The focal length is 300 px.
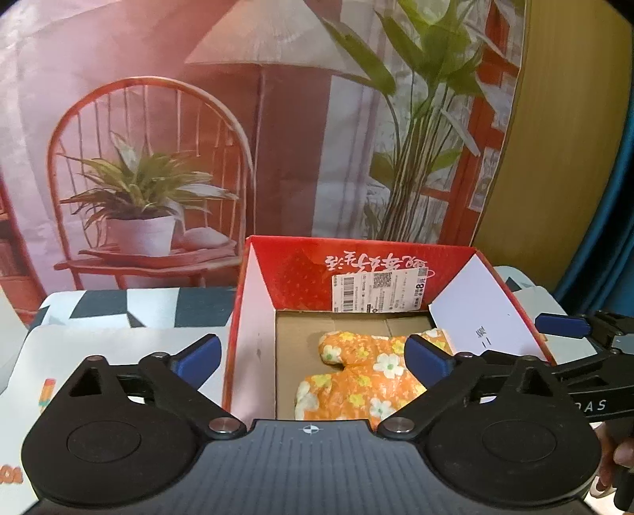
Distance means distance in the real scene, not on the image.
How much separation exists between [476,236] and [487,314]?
0.394 metres

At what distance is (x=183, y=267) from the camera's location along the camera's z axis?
0.555 metres

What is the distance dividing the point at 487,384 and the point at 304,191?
47.3 cm

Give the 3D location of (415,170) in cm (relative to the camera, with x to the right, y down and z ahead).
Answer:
(19.4, -18.3, 51.3)

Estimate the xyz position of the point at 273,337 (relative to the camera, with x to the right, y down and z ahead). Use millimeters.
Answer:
(-46, 85, 351)

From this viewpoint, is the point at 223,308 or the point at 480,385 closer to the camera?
the point at 480,385

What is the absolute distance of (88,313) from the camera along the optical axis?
1.193 feet

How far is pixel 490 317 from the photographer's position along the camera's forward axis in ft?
1.008

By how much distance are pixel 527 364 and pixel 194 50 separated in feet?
1.617

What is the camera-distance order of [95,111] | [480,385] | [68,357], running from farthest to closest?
1. [95,111]
2. [68,357]
3. [480,385]

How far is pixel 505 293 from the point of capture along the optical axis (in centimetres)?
30.0

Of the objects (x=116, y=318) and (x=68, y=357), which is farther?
(x=116, y=318)

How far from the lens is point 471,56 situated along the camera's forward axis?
1.230 ft

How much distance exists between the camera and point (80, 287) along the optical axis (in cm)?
52.8

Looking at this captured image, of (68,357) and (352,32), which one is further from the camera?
(352,32)

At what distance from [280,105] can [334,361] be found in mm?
373

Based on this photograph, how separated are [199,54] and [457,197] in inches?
21.67

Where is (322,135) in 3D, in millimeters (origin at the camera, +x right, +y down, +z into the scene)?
(18, -216, 452)

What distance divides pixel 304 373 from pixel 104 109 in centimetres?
49.6

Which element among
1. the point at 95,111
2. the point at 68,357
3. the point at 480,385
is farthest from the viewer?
the point at 95,111

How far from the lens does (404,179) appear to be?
524mm

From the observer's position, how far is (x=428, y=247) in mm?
354

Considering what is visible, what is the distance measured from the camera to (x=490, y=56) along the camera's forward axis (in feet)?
1.230
